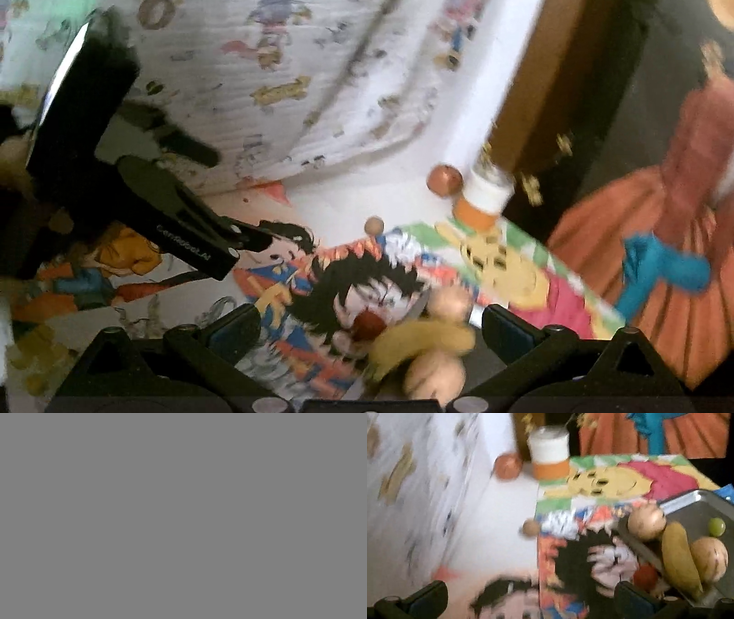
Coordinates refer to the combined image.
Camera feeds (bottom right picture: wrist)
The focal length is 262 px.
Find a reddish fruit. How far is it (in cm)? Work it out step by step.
Location: (508, 465)
Opposite edges: (493, 465), (521, 467)
Size in pixels = sqrt((521 - 493)^2 + (467 - 465)^2) = 28 px
True size: about 6.3 cm
Distance from the camera = focal length * true size / size in pixels = 262 * 6.3 / 28 = 58.9 cm
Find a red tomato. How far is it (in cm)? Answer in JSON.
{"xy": [645, 577], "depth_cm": 25.5}
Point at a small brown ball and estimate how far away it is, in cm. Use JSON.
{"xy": [530, 528], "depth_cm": 37.7}
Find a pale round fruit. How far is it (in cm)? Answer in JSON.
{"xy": [646, 521], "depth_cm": 30.8}
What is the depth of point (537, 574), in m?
0.313
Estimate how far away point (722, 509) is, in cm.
34.1
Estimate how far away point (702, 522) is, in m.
0.335
